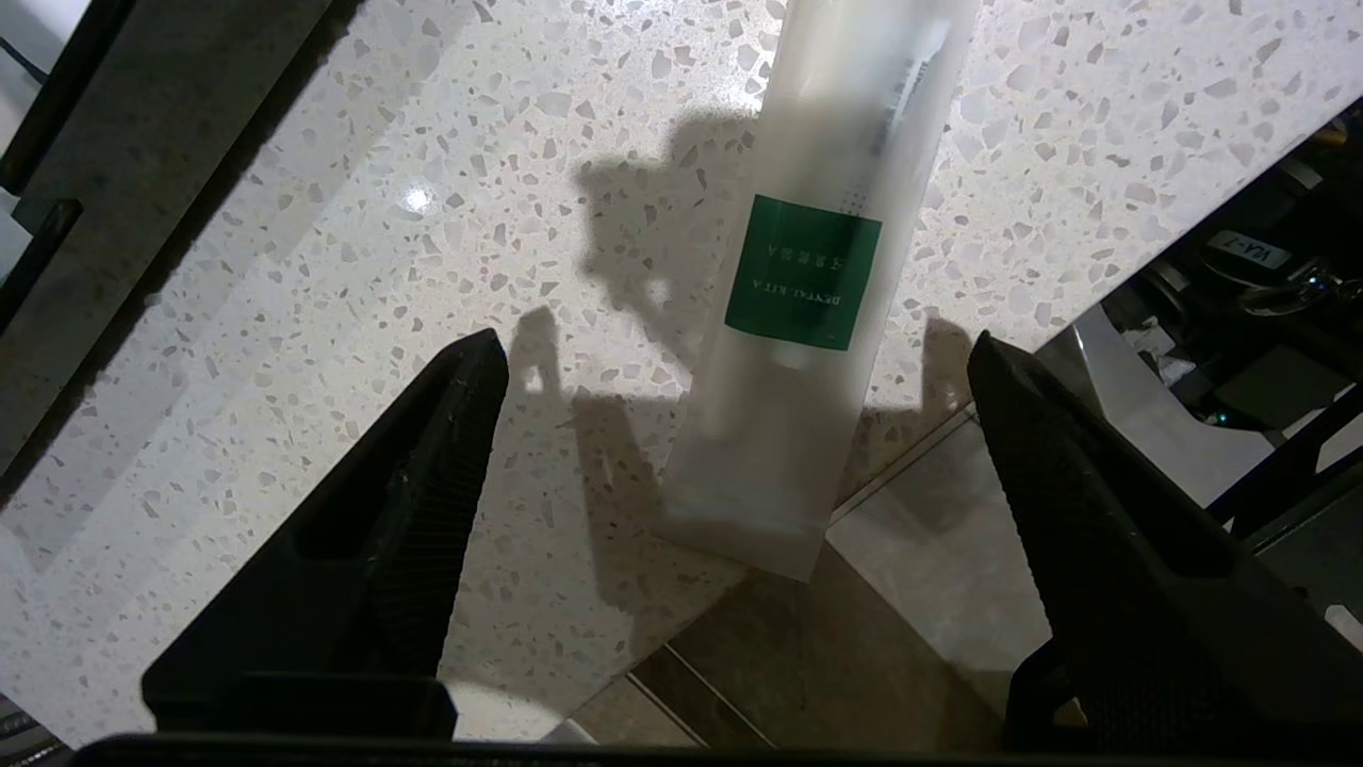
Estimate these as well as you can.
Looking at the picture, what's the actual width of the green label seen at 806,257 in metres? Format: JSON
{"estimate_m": 0.027}
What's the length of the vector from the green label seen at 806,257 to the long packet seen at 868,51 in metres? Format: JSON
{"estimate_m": 0.043}
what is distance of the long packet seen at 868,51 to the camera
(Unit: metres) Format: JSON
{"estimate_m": 0.140}
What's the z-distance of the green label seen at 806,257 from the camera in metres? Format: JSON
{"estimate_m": 0.145}
